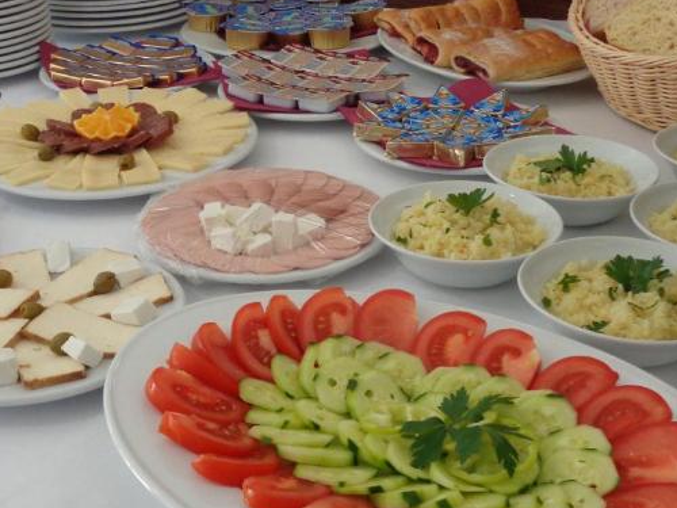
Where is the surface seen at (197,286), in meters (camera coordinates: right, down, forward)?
(-0.15, 0.03, 1.08)

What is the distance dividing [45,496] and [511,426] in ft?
1.19

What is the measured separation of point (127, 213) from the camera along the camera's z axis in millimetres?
1271

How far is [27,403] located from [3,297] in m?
0.15

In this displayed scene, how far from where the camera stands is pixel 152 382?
2.63 feet

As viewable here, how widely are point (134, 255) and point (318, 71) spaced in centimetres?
59

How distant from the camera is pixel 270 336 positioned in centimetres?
89

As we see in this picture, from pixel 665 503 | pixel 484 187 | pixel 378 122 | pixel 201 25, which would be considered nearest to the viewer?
pixel 665 503

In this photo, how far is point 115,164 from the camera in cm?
130

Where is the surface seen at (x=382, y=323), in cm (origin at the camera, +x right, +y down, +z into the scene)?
(4, 6, 90)

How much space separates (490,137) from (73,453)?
0.71 m

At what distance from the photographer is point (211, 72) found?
5.38ft

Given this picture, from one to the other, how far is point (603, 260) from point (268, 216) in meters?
0.35

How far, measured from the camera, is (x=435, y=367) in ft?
2.85

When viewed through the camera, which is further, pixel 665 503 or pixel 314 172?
pixel 314 172

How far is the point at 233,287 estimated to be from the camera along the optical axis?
3.51 feet

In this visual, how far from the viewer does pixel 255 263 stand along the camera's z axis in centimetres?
106

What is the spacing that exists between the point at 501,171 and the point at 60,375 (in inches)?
24.0

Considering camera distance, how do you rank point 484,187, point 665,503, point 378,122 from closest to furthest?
point 665,503 < point 484,187 < point 378,122

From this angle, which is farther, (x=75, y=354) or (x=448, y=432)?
(x=75, y=354)

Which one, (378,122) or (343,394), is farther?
(378,122)

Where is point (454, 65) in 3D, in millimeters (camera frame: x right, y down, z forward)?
(181, -296, 1622)

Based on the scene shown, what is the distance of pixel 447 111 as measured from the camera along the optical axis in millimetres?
1414
